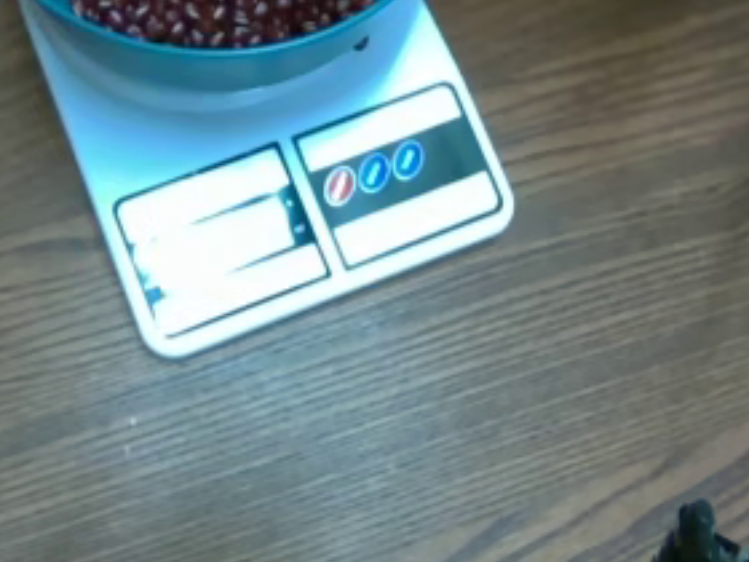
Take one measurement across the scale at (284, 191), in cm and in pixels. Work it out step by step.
Physical span ≈ 15.1 cm
Edge pixels: (86, 182), (447, 48)
Apparent span = sqrt((447 - 86)^2 + (182 - 48)^2) = 385 px
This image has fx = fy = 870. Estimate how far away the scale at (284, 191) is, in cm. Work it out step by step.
Distance from the camera = focal length * physical span / apparent span = 870 * 15.1 / 385 = 34.1 cm
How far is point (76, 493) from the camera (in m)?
0.319
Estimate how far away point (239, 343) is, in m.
0.334
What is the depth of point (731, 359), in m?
0.337
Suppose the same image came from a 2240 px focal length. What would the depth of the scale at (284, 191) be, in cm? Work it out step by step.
Distance from the camera = focal length * physical span / apparent span = 2240 * 15.1 / 385 = 87.9 cm
